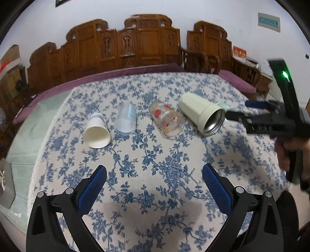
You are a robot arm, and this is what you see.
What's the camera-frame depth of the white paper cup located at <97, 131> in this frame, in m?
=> 0.264 metres.
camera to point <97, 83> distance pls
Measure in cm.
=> 58.6 centimetres.
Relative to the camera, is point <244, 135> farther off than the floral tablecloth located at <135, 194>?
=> Yes.
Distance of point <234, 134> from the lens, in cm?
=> 32.3 centimetres.
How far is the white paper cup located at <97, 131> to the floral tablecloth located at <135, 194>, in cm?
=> 16.6 centimetres.
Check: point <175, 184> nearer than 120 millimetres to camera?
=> No.
